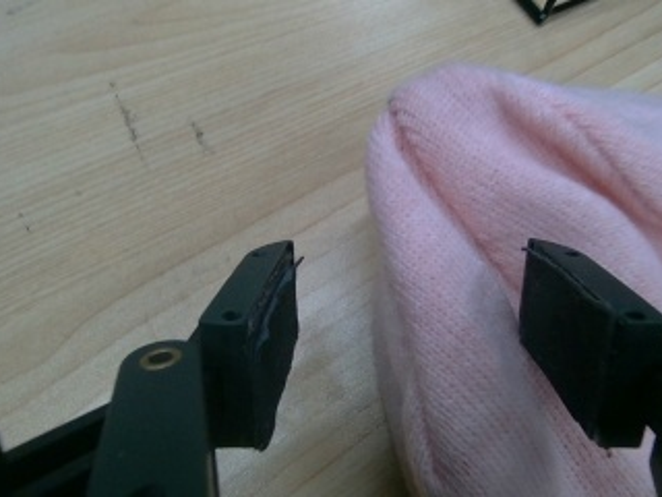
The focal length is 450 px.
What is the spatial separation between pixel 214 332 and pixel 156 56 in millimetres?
145

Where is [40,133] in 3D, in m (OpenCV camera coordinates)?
(-0.103, -0.041, 0.165)

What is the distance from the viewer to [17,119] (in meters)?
0.168

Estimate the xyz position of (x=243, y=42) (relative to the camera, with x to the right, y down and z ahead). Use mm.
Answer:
(-34, -81, 177)

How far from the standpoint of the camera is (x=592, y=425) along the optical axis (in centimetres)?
7.3

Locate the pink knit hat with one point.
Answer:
[586,206]

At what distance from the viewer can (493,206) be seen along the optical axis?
4.61 inches

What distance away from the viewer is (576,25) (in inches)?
6.88

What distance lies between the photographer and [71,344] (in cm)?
13.8

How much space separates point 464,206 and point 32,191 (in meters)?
0.142

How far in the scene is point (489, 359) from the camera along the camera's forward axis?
93 millimetres

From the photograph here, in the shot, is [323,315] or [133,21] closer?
[323,315]

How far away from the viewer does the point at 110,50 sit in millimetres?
178

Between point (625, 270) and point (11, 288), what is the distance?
17.9 centimetres

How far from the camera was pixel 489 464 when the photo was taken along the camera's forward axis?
87 mm

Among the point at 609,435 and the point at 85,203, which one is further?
the point at 85,203

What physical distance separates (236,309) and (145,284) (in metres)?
0.083

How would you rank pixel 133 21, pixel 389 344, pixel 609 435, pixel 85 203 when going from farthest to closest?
1. pixel 133 21
2. pixel 85 203
3. pixel 389 344
4. pixel 609 435
